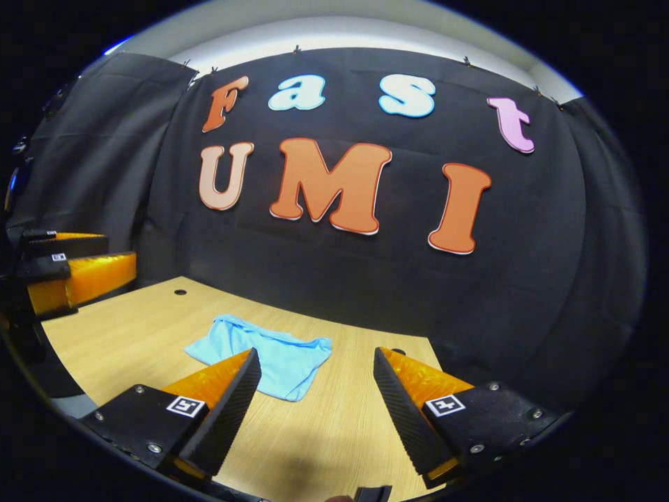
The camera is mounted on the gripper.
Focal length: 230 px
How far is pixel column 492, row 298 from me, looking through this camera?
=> The range from the camera to pixel column 492, row 298 is 58.8 centimetres.
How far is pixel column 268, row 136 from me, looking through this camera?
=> The range from the camera to pixel column 268, row 136 is 66.6 centimetres.
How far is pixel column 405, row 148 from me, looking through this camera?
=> The range from the camera to pixel column 405, row 148 is 58.3 centimetres.
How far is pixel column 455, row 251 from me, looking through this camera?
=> The range from the camera to pixel column 455, row 251 is 60.2 centimetres.
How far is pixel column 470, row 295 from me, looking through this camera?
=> The range from the camera to pixel column 470, row 295 is 61.7 centimetres.
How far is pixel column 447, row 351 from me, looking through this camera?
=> The range from the camera to pixel column 447, row 351 is 65.4 centimetres.
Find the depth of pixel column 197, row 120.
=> The camera depth at pixel column 197, row 120 is 71.9 centimetres.
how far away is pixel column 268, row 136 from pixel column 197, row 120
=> The distance from pixel column 197, row 120 to pixel column 268, row 136 is 46.6 centimetres.
